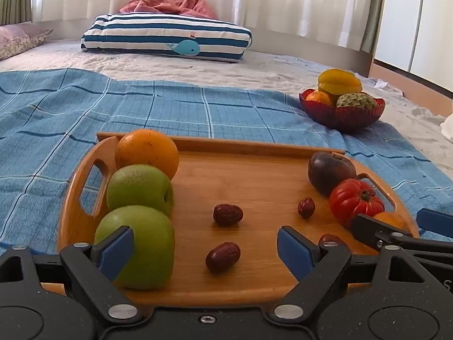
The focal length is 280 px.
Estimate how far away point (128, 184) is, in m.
0.22
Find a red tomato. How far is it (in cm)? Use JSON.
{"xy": [352, 196], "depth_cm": 27.2}
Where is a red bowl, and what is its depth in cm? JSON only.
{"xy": [346, 119], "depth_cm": 56.2}
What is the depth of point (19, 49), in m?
1.09
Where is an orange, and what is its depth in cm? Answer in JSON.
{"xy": [148, 147], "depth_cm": 26.5}
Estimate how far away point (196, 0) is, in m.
1.42
